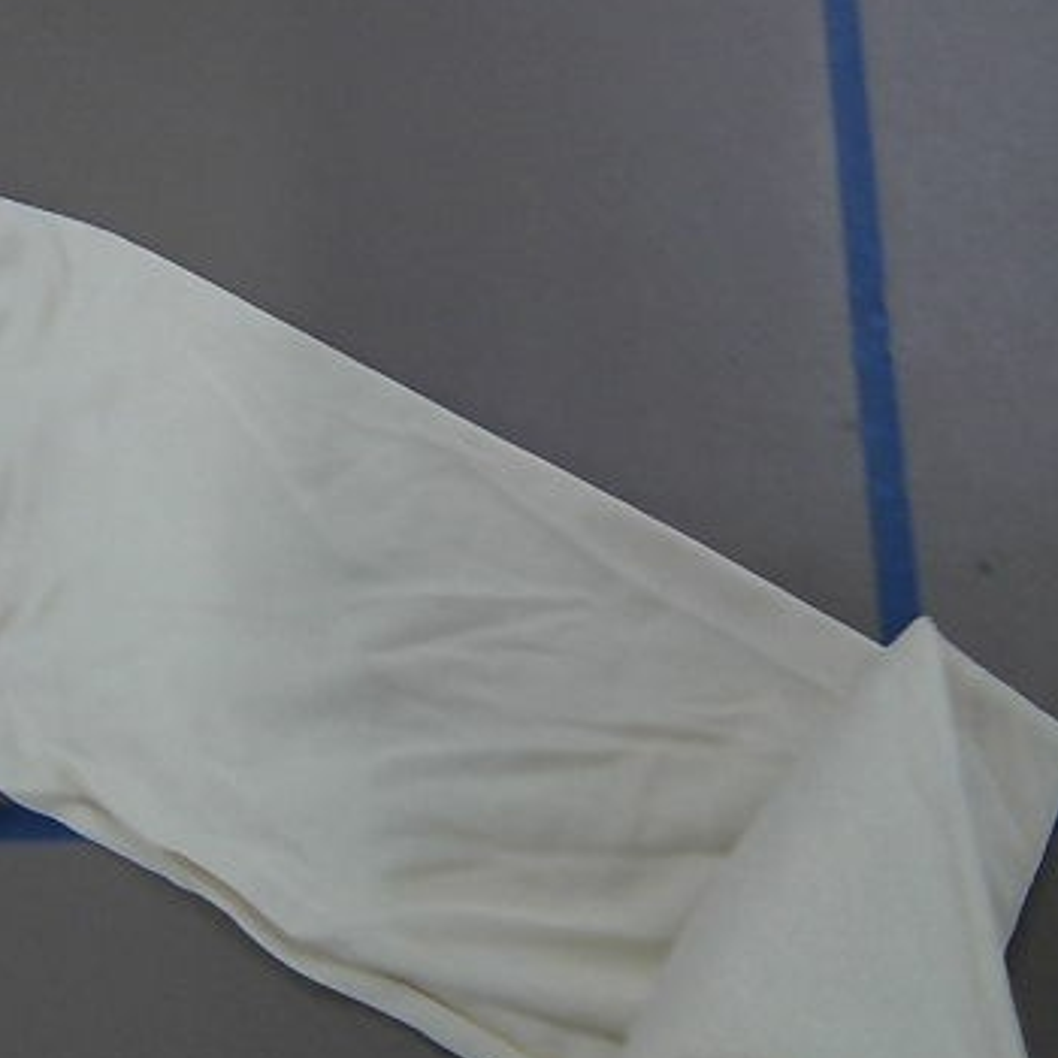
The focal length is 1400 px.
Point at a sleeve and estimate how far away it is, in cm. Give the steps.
Pixel: (681, 850)
Edges: (377, 1007), (617, 502)
Apparent size = √((617 − 377)² + (1007 − 502)²) = 559 px
True size ≈ 13.8 cm
Distance = focal length × true size / apparent size = 1400 × 13.8 / 559 = 34.6 cm
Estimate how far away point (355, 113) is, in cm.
42.6
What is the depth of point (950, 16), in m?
0.40
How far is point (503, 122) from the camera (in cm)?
41.5
